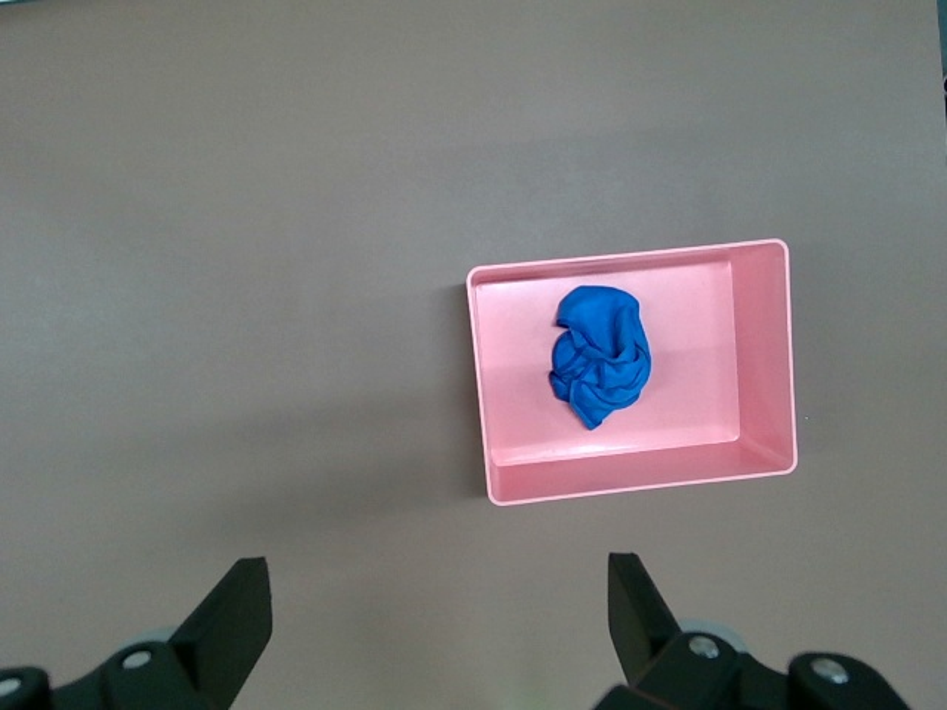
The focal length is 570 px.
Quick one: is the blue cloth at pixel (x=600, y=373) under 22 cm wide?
Yes

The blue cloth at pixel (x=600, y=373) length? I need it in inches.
About 6.3 in

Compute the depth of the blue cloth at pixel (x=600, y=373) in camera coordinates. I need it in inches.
About 24.5 in

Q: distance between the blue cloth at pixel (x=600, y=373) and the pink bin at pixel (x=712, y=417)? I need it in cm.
About 16.2 cm

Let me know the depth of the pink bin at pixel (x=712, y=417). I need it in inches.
About 26.5 in

